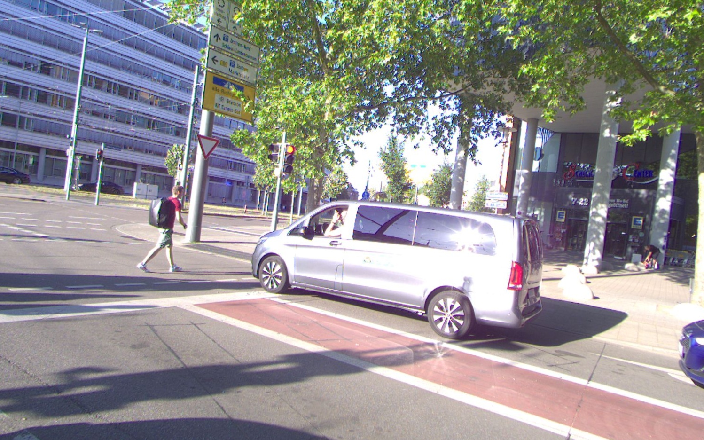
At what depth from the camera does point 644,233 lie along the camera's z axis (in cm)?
3028

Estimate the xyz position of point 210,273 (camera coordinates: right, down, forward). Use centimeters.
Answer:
(-307, 112, 1009)

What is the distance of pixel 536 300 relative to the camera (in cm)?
727

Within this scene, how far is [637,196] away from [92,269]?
1290 inches

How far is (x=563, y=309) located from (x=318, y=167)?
34.7ft

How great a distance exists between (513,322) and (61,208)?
23670mm

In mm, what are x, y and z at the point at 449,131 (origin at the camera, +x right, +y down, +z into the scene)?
(4583, -3984, 21748)

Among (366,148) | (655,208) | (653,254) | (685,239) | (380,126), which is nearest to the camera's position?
(366,148)

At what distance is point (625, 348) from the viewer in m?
7.58

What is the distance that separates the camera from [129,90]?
62406mm

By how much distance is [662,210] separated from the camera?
27367mm

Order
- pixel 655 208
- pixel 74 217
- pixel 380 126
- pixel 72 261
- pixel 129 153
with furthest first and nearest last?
pixel 129 153 > pixel 655 208 > pixel 380 126 > pixel 74 217 > pixel 72 261

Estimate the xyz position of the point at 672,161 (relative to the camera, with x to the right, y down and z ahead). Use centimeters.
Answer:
(1901, -330, 2724)

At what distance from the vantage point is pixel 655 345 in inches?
308

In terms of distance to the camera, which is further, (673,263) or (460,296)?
(673,263)

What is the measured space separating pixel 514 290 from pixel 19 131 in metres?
62.2

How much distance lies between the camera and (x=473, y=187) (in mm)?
53977

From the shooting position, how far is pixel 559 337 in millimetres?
7748

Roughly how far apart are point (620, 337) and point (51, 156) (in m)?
64.3

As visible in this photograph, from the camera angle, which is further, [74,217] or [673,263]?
[673,263]

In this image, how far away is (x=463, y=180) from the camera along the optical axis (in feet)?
101

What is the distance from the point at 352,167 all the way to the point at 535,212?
92.9 feet

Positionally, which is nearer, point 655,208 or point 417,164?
point 655,208
